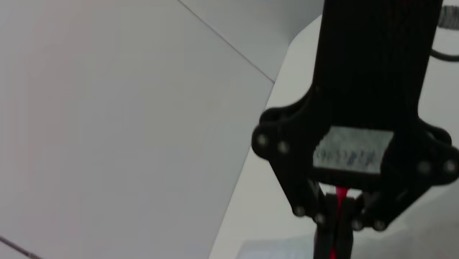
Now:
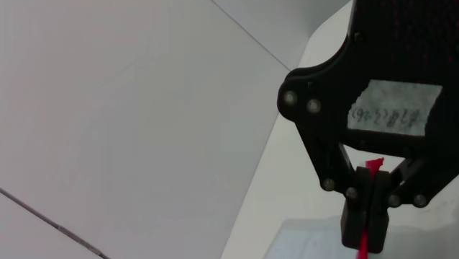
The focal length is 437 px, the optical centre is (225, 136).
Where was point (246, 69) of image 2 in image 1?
[225, 80]
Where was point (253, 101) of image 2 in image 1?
[233, 112]
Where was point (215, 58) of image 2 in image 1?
[193, 69]
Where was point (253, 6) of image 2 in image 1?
[232, 15]
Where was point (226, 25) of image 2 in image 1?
[204, 35]
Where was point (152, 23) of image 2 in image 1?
[127, 35]
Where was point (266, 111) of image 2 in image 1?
[246, 122]
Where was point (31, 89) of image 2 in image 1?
out of view
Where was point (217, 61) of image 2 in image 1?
[195, 72]
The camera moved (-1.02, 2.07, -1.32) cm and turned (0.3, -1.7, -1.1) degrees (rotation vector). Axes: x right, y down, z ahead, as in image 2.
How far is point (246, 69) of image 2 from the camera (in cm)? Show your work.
Match in image 1: (225, 80)
Lens distortion: small
Without the rotation = (225, 80) rotated by (-0.3, 1.7, 1.1) degrees = (239, 82)
Disparity in y = 82 − 69 = 13 px
Pixels from centre = 82 − 136 = -54 px
Depth = (focal length × move down − pixels from centre × move ahead) ÷ disparity = (437 × 2.07 − (-54) × (-1.32)) ÷ 13 = (904.59 − 71.28) ÷ 13 = 833.31 ÷ 13 = 64.1 cm
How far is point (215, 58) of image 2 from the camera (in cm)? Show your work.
Match in image 1: (193, 69)
Lens distortion: small
Without the rotation = (193, 69) rotated by (-0.3, 1.7, 1.1) degrees = (207, 71)
Disparity in y = 71 − 58 = 13 px
Pixels from centre = 71 − 136 = -65 px
Depth = (focal length × move down − pixels from centre × move ahead) ÷ disparity = (437 × 2.07 − (-65) × (-1.32)) ÷ 13 = (904.59 − 85.8) ÷ 13 = 818.79 ÷ 13 = 63.0 cm
